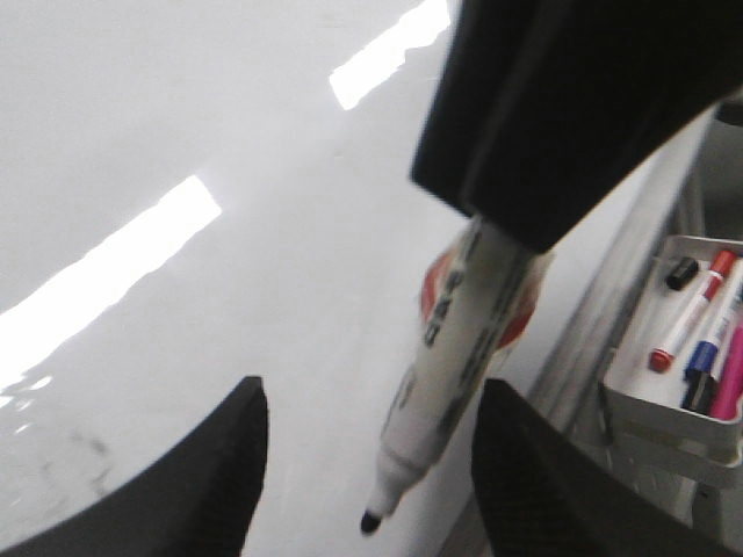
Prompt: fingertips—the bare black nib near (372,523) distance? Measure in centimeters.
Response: 5.5 cm

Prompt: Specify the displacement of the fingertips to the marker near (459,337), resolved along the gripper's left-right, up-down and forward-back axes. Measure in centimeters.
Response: right 1.9 cm, then up 1.1 cm, then forward 1.3 cm

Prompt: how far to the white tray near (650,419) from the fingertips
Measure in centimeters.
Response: 35.0 cm

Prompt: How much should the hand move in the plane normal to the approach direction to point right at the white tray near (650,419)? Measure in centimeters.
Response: right 19.5 cm, then down 17.3 cm

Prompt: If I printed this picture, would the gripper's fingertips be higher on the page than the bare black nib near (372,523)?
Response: yes

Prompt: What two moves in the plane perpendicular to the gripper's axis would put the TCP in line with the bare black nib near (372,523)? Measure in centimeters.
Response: right 0.1 cm, then down 5.0 cm

